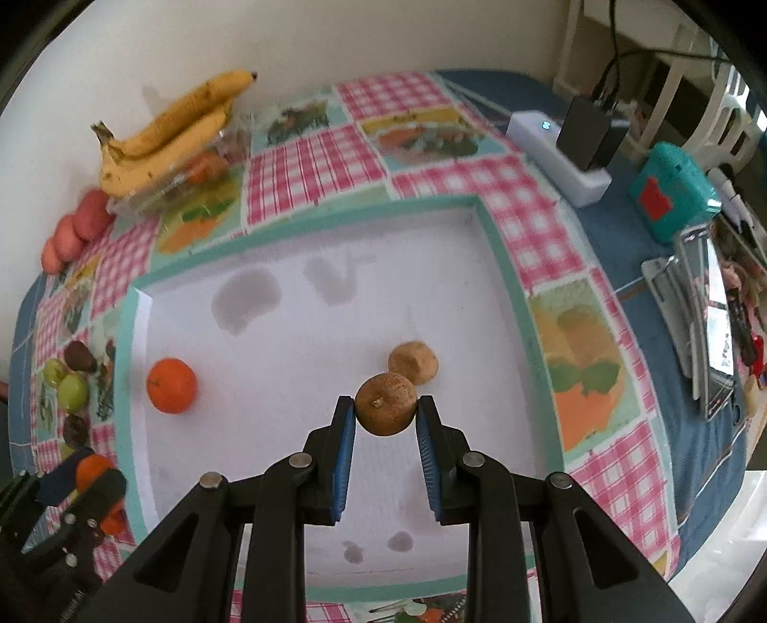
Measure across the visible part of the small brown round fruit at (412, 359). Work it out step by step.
True size ≈ 2.6 cm
Opposite edges: (393, 349), (436, 373)
Size in pixels = √((436 − 393)² + (373 − 349)²) = 49 px
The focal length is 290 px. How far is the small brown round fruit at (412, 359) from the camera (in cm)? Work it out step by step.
Depth = focal length × true size / size in pixels = 290 × 2.6 / 49 = 15.4 cm
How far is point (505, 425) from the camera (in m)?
0.156
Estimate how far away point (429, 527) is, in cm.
14.2
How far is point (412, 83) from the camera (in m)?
0.287
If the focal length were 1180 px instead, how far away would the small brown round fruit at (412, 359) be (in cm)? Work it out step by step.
Depth = focal length × true size / size in pixels = 1180 × 2.6 / 49 = 62.6 cm
